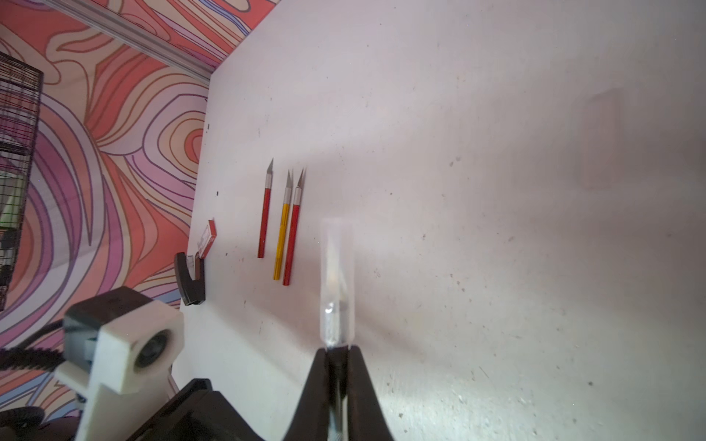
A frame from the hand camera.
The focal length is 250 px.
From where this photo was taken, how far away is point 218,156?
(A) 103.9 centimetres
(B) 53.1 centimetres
B

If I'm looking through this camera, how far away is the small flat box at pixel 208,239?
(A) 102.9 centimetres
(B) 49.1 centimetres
B

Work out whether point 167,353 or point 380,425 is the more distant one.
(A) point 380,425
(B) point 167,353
B

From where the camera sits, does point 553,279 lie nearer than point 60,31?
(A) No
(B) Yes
B

